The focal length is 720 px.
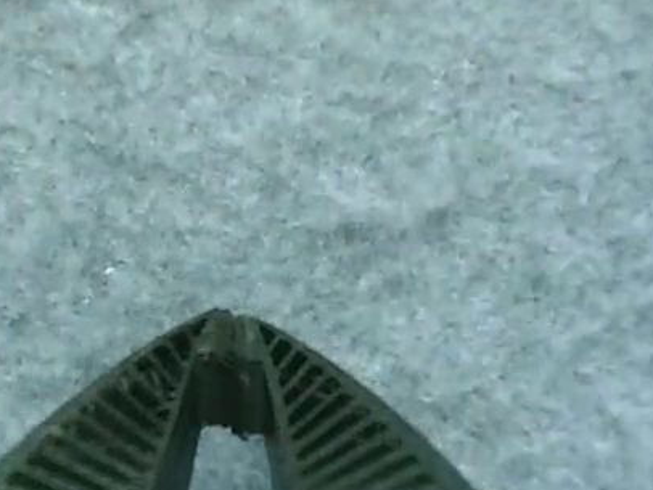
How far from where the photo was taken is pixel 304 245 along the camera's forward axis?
13.9 cm

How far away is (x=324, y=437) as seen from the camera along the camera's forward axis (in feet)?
0.323

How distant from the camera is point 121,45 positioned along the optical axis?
5.62 inches

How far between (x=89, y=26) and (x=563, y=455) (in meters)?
0.123

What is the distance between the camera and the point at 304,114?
5.56 inches

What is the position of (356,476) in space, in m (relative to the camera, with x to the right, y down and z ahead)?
(0.004, 0.028, 0.091)

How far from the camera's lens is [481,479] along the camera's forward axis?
0.137 m

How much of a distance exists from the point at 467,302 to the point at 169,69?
0.074 metres

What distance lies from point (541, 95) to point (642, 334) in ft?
0.158

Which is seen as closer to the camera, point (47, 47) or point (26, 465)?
point (26, 465)

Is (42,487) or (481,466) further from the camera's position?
(481,466)

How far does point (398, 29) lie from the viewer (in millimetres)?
143

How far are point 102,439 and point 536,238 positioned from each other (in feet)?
0.283

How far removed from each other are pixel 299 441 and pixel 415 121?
0.070 metres

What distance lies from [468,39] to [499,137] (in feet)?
0.067

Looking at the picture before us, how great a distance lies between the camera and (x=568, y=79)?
14.2 cm

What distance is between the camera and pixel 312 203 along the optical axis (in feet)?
0.459

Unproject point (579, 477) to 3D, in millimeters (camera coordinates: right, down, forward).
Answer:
(45, 41, 137)

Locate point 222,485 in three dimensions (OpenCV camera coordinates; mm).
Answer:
(-19, 44, 136)

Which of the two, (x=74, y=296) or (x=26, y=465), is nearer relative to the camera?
(x=26, y=465)

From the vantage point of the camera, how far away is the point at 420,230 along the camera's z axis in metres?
0.140
